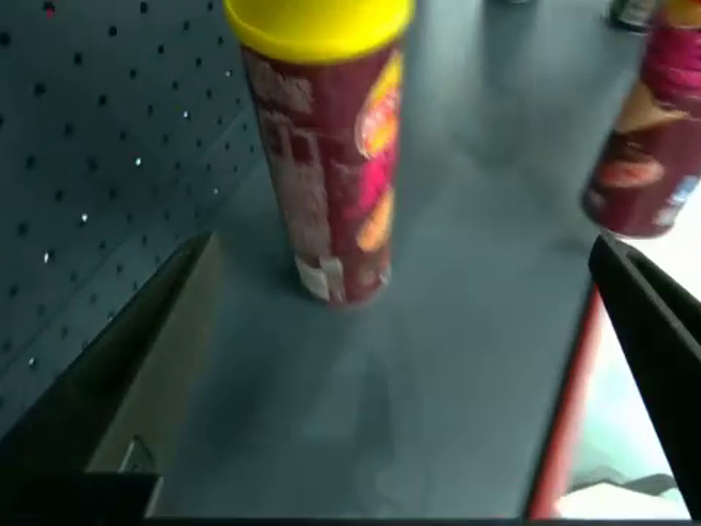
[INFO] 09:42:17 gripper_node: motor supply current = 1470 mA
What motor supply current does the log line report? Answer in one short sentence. The log reports a motor supply current of 1470 mA.
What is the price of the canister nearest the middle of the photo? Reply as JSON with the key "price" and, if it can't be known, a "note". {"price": null, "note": "The photo doesn't show what it costs."}
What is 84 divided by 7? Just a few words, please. It is 12
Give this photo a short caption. Snack canisters on a grey shelf
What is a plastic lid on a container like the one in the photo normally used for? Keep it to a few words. Keeping the container closed
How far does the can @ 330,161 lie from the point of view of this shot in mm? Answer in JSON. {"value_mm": 214}
